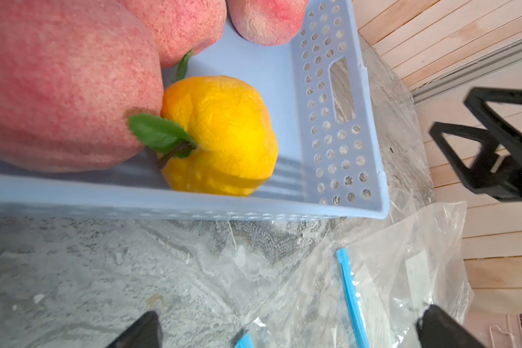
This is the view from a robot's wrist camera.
Does nudging the green leaf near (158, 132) toward the right edge of the picture mean closing in on the orange-red fruit near (66, 68) sideways? No.
For someone facing the lens head-on, which arm, right or left, would have to reach across their body to touch the green leaf? Left.
If you scatter-plot the objects' pixel coordinates on matplotlib's default y-up axes without inverting them, which of the green leaf or the orange-red fruit near (66, 68) is plotted higher? The green leaf.
Scanning upward from the bottom edge of the image, which of the green leaf or the orange-red fruit near (66, 68) do you hit last? The orange-red fruit.
